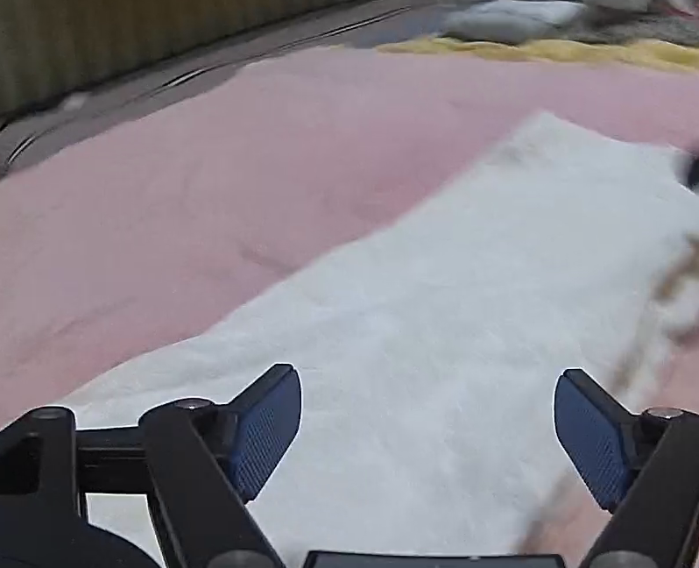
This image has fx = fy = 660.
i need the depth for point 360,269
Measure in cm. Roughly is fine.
32 centimeters
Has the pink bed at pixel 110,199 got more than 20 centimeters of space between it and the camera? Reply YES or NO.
YES
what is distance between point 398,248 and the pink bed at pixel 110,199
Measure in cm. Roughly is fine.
29 centimeters
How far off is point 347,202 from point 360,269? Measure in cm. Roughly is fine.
10 centimeters
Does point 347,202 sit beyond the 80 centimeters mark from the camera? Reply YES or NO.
NO
